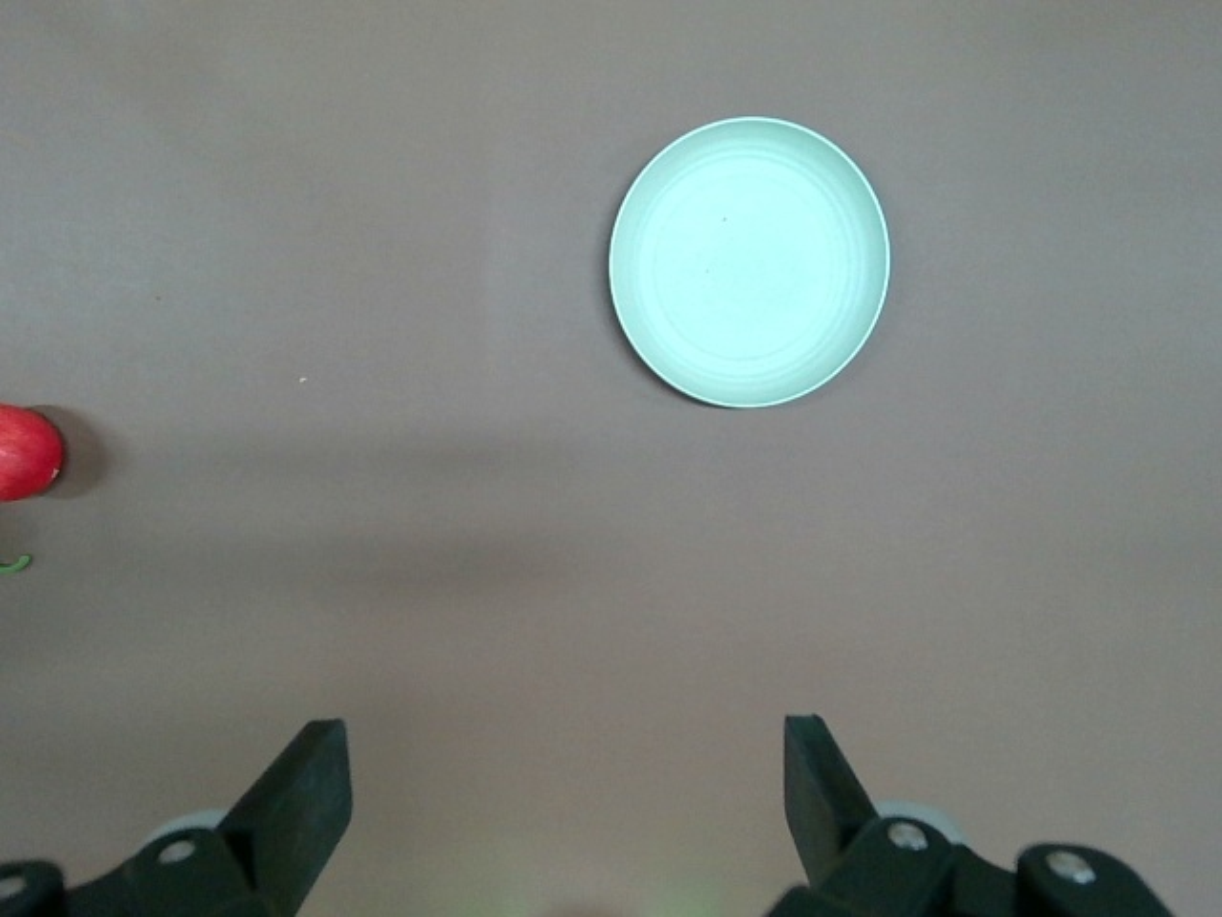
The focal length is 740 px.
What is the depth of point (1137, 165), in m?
0.605
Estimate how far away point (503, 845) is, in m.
0.685
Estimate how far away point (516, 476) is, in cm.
63.0
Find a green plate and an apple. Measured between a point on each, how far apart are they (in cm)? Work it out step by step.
Green plate: at (749, 262), depth ≈ 60.7 cm
Apple: at (25, 451), depth ≈ 56.5 cm
Offset in the image plane ≈ 58.7 cm
Depth offset = 60.7 - 56.5 = 4.2 cm
Total distance = sqrt(offset in the image plane^2 + depth offset^2) = sqrt(58.7^2 + 4.2^2) = 58.9 cm
